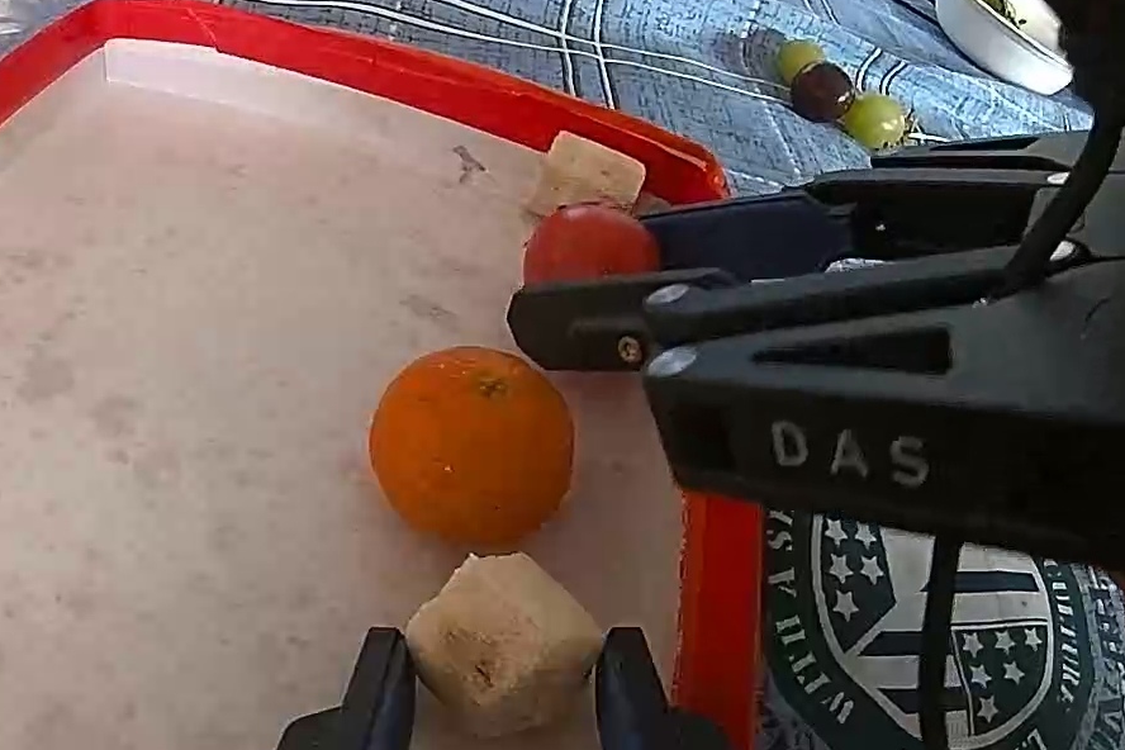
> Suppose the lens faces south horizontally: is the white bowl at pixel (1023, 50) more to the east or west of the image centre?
west
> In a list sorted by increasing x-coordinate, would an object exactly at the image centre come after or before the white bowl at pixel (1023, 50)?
before
